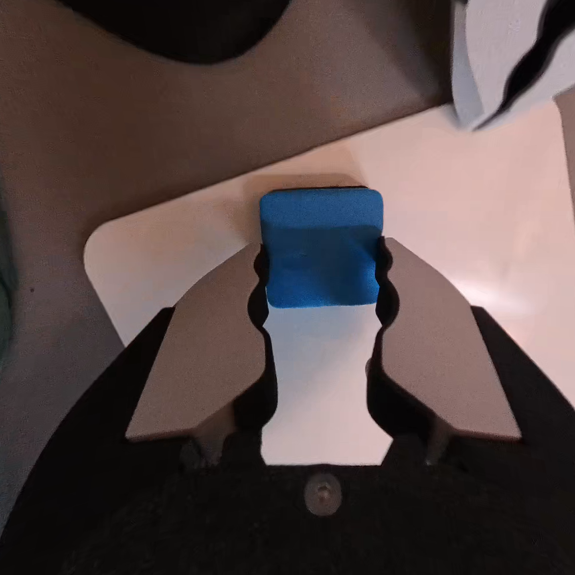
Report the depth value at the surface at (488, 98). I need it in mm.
Its depth is about 104 millimeters.

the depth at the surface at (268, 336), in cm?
8.5 centimeters.

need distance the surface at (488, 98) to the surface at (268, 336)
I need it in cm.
~11.3 centimeters

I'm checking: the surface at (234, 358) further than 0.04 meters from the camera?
Yes

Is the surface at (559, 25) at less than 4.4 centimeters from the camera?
No

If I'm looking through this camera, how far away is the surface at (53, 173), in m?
Depth: 0.157 meters.

